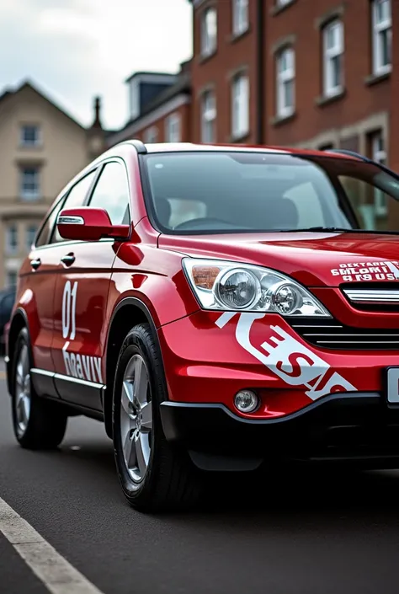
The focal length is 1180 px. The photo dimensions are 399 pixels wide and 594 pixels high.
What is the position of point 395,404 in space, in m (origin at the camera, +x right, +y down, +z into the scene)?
(0.79, 0.43, 4.74)

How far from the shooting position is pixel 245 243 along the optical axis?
5164 millimetres

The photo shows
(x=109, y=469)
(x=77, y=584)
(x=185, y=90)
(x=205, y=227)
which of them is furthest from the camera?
(x=185, y=90)

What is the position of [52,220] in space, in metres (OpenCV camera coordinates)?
(-1.01, -0.53, 8.07)

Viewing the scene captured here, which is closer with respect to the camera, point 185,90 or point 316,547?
point 316,547

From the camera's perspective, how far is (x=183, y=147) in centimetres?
662

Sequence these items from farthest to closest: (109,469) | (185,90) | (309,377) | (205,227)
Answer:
(185,90), (109,469), (205,227), (309,377)

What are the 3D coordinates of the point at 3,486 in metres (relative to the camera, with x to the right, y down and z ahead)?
(-1.05, 1.02, 6.32)

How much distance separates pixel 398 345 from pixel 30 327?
3.49m

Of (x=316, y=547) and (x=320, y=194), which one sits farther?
(x=320, y=194)

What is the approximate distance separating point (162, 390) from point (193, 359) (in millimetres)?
250

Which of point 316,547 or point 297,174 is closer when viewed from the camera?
point 316,547

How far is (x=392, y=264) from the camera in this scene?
4.94 meters

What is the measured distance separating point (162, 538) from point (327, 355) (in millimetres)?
997

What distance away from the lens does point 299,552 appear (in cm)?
447

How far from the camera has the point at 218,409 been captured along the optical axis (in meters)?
4.76

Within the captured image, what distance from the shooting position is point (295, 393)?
4.71 meters

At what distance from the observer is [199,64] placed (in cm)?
3678

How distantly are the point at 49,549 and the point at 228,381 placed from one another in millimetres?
965

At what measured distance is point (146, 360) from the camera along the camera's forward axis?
520 cm

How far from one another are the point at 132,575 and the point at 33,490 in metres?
2.16

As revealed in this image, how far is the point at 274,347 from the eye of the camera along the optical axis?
473cm

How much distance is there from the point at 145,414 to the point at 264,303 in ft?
2.91
